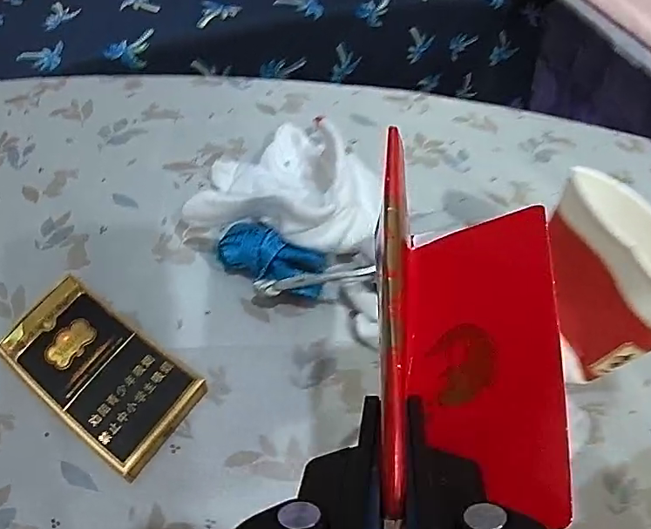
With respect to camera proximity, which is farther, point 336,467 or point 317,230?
point 317,230

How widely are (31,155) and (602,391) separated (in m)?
0.365

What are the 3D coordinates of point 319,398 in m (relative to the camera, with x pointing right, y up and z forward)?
(-0.003, -0.059, 0.233)

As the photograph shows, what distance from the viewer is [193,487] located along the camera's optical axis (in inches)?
7.95

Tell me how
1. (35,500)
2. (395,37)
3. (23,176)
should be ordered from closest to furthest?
(35,500), (23,176), (395,37)

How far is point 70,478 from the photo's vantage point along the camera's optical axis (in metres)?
0.197

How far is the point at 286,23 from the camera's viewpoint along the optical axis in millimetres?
493

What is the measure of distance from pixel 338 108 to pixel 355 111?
0.011 metres

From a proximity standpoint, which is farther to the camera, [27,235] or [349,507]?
[27,235]

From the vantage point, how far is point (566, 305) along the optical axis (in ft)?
0.759

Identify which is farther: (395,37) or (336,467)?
(395,37)

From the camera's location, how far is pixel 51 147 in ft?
1.020

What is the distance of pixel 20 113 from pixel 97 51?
121 mm

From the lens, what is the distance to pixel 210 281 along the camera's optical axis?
26.5 centimetres

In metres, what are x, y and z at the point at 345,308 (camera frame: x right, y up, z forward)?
(0.010, -0.021, 0.264)

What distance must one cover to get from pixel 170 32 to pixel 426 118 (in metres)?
0.259

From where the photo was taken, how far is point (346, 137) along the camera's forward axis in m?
0.340

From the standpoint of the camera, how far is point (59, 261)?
26.2 centimetres

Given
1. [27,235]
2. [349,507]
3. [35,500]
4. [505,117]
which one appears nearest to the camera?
[349,507]

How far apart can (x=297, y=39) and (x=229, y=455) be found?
43.2 centimetres

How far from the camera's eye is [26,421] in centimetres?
20.9

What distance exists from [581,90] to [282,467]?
701 millimetres

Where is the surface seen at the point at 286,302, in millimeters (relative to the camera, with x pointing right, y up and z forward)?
(-19, -19, 263)
